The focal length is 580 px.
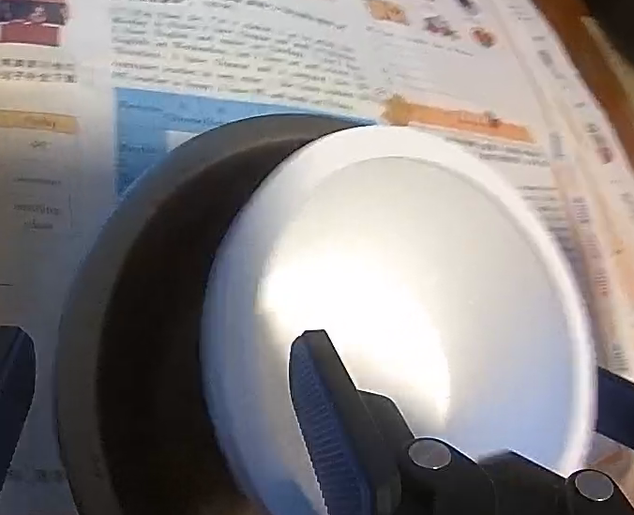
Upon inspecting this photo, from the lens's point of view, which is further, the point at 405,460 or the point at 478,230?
the point at 478,230

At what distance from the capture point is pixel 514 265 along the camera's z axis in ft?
0.524

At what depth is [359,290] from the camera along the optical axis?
0.158 m

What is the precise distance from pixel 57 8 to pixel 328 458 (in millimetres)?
174

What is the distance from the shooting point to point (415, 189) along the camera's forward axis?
0.476ft

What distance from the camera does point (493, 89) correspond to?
0.949 feet

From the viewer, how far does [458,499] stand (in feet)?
0.256

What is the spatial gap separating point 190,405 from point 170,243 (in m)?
0.037

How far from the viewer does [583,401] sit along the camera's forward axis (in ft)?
0.483

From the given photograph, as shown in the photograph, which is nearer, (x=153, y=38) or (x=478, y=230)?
(x=478, y=230)

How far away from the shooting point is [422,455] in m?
0.087

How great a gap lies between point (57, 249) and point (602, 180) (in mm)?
305

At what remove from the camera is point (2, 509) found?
11.6 centimetres

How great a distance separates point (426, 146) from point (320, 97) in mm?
89

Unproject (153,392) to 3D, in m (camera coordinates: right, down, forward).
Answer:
(-0.035, 0.030, 0.121)

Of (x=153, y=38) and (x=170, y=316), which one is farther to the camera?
(x=153, y=38)

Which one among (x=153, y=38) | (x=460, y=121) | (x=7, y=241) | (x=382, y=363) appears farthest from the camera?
(x=460, y=121)

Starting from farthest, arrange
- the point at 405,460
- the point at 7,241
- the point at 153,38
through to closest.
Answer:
the point at 153,38
the point at 7,241
the point at 405,460

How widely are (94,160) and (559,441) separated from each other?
15.6cm

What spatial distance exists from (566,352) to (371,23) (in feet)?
0.585

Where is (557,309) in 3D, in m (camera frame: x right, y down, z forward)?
(0.069, 0.016, 0.155)

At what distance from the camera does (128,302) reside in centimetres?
11.8

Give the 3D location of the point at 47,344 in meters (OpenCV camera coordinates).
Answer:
(-0.068, 0.024, 0.137)
